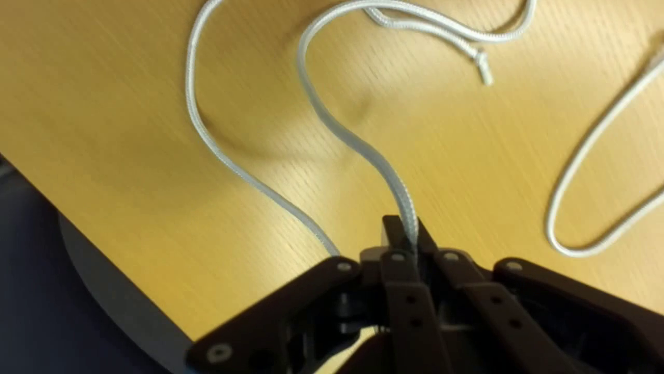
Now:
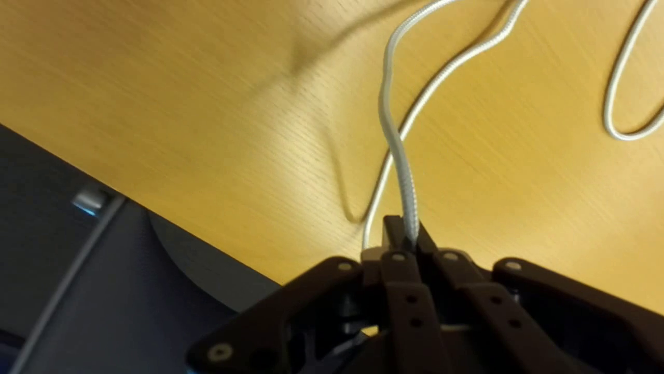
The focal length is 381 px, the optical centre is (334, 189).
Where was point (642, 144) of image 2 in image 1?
[581, 257]
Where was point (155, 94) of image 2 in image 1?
[71, 60]
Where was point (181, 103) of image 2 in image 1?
[96, 77]
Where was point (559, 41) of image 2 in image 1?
[503, 124]
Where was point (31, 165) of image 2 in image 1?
hidden
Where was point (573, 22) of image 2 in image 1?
[519, 109]
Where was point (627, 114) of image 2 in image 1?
[567, 220]
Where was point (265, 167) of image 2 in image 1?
[173, 170]
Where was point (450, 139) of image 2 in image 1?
[376, 195]
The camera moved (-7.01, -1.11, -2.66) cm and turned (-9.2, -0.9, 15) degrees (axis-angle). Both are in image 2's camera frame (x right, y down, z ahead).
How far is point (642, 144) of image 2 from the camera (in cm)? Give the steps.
Match in image 1: (581, 257)
Lens distortion: small
Corrected for the turn = (581, 257) rotated by (9.2, 0.9, -15) degrees = (590, 129)
Disparity in x = 590 - 642 = -52 px
Pixels from centre = 590 - 334 = 256 px
Depth = (focal length * move right - pixels from centre * move ahead) / disparity = (381 * (-7.01) - 256 * (-2.66)) / (-52) = (-2670.81 - (-680.96)) / (-52) = -1989.85 / (-52) = 38.3 cm
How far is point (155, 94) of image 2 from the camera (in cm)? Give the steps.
Match in image 1: (71, 60)
Lens distortion: small
Corrected for the turn = (71, 60) rotated by (9.2, 0.9, -15) degrees = (32, 68)
Disparity in x = 32 - 155 = -123 px
Pixels from centre = 32 - 334 = -302 px
Depth = (focal length * move right - pixels from centre * move ahead) / disparity = (381 * (-7.01) - (-302) * (-2.66)) / (-123) = (-2670.81 - 803.32) / (-123) = -3474.13 / (-123) = 28.2 cm
